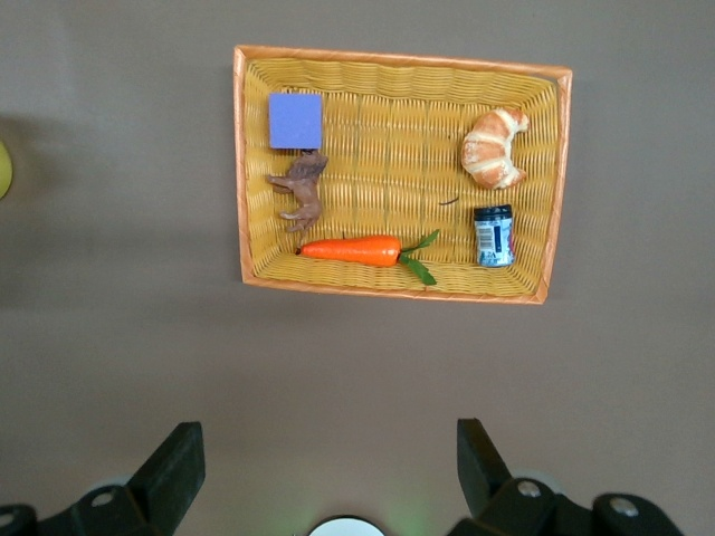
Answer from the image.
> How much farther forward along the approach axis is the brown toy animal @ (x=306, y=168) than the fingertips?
39.4 centimetres
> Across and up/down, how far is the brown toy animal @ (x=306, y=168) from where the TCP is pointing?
left 5.2 centimetres, up 14.2 centimetres
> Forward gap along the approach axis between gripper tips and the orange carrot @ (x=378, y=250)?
40.4 centimetres
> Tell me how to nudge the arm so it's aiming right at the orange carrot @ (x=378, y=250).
right 3.8 centimetres, up 3.8 centimetres
